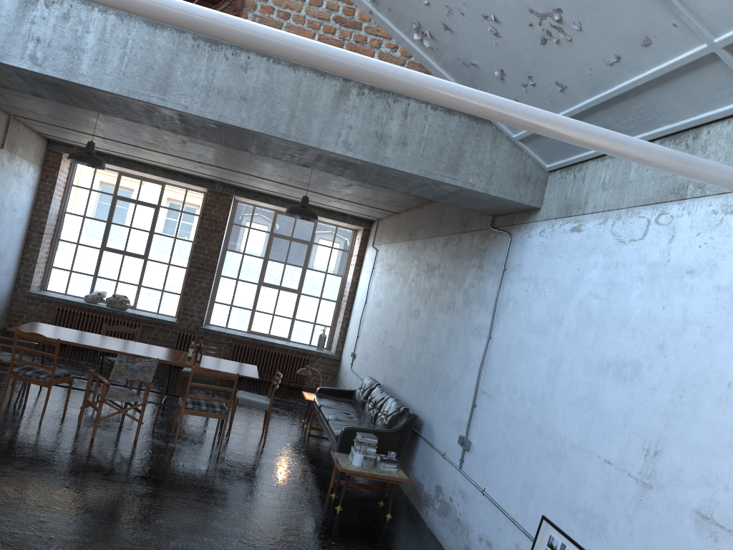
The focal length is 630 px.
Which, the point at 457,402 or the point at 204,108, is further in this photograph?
the point at 457,402

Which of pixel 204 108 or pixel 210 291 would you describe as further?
pixel 210 291

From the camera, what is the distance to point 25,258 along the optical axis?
12.8 m

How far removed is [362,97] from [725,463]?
3.91m

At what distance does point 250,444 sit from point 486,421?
145 inches

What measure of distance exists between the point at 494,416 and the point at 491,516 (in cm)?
88

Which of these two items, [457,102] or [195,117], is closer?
[457,102]

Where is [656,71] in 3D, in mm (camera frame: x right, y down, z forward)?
(1738, -1215, 3801)

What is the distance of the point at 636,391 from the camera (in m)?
3.99

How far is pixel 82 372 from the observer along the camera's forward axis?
10382mm

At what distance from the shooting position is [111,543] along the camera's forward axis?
4.84 meters

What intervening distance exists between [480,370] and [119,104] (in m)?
4.19

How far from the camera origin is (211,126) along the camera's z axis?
18.4 ft

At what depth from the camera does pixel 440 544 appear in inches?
251

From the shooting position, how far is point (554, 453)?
187 inches

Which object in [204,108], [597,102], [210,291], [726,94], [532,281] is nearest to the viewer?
[726,94]

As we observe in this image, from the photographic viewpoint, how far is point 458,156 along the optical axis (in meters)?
5.75

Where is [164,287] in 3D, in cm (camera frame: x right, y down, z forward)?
(-446, 28, 1401)

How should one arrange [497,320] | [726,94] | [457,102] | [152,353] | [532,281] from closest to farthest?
[457,102] < [726,94] < [532,281] < [497,320] < [152,353]

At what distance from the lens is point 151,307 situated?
550 inches

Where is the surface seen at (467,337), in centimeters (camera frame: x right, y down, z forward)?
(111, 69, 699)

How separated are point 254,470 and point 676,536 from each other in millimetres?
5035

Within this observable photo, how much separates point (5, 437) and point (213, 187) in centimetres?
764
